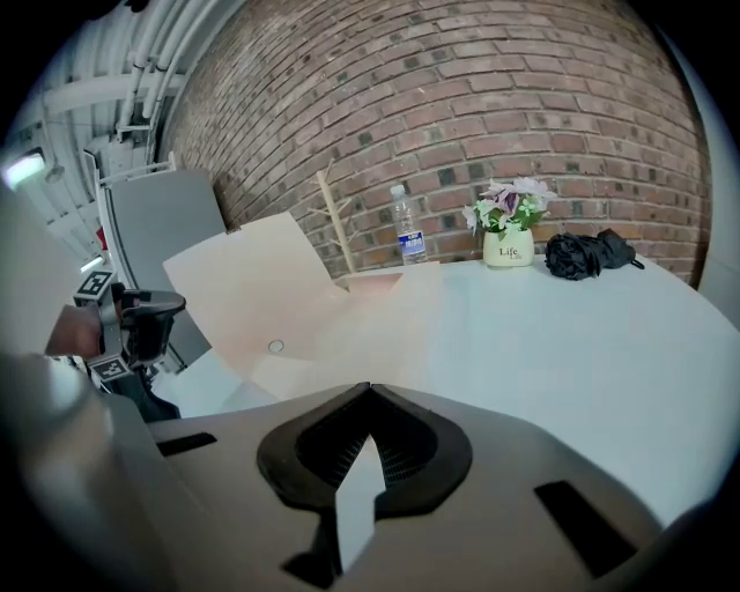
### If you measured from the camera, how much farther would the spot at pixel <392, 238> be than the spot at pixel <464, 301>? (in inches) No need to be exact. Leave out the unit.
9

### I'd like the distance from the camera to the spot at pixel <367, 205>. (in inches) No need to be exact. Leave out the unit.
19

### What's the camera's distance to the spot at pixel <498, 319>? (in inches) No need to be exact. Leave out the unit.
8

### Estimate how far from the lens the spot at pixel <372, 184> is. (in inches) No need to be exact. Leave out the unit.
18

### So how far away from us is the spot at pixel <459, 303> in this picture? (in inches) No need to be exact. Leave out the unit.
11

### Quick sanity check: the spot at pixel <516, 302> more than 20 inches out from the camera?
no

